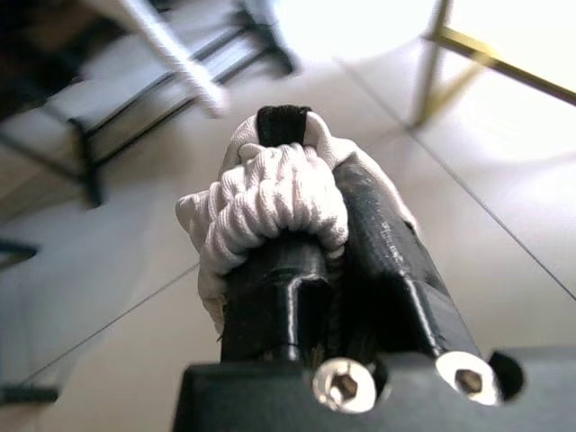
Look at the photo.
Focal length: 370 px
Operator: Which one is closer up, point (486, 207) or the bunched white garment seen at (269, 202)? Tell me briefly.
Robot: Should be the bunched white garment seen at (269, 202).
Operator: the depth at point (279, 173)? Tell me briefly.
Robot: I'd say 7.1 cm.
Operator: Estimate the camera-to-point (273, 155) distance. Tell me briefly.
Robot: Estimated at 7.7 cm.
